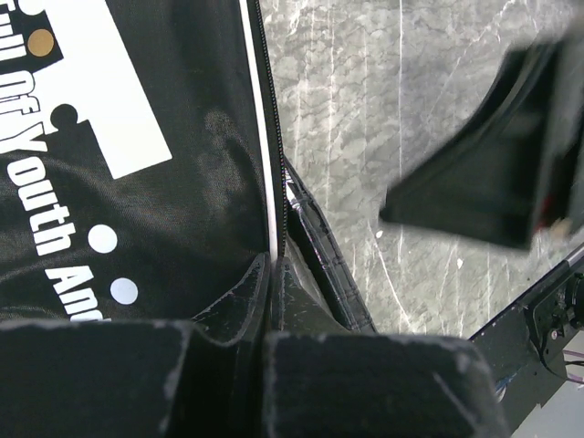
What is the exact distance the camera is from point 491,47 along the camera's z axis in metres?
0.390

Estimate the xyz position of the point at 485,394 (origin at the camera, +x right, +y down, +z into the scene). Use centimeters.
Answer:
(1.7, 1.5, 3.0)

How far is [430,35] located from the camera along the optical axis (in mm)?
340

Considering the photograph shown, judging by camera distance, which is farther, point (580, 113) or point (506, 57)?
point (506, 57)

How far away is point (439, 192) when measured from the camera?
7.64 inches

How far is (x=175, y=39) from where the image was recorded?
0.585 ft

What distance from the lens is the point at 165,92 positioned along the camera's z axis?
17.9 centimetres

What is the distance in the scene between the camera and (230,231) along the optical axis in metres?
0.184

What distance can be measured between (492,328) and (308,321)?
356 mm

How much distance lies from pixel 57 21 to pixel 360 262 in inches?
9.44

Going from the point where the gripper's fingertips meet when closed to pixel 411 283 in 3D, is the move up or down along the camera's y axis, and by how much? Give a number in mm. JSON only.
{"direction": "down", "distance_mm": 36}

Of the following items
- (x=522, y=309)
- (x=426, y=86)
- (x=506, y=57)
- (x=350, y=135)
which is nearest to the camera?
(x=506, y=57)

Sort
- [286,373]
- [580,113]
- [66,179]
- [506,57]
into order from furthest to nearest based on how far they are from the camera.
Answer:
[506,57], [66,179], [580,113], [286,373]

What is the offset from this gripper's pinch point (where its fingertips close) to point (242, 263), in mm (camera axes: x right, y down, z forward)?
(-19, 4, 34)

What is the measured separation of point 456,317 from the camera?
13.22 inches

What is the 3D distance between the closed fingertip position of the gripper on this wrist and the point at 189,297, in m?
0.061

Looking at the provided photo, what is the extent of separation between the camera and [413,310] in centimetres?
30.8

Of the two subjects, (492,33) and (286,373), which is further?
(492,33)

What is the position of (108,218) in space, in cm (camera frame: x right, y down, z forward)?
(-9.1, -0.1, 17.7)

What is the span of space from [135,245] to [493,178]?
18.4 cm

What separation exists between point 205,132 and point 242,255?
0.065m

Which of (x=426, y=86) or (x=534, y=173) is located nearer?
(x=534, y=173)

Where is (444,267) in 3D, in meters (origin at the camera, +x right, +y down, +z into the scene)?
(0.144, 0.043, 0.332)

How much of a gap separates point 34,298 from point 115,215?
54mm

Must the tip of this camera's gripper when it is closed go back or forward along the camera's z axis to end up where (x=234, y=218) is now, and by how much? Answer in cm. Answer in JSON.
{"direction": "forward", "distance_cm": 3.4}

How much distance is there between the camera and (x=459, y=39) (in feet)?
1.190

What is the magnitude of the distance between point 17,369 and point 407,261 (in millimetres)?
304
